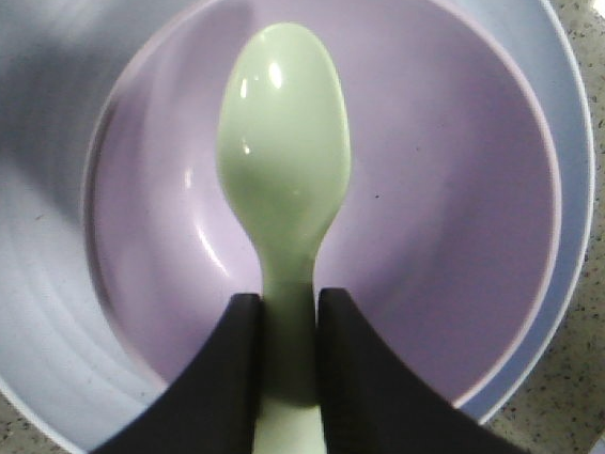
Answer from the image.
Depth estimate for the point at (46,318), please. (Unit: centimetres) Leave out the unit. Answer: 17.7
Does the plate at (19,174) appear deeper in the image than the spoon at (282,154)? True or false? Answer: True.
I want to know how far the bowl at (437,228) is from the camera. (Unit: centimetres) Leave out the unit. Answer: 19.4
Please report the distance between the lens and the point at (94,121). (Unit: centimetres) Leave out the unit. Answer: 18.2
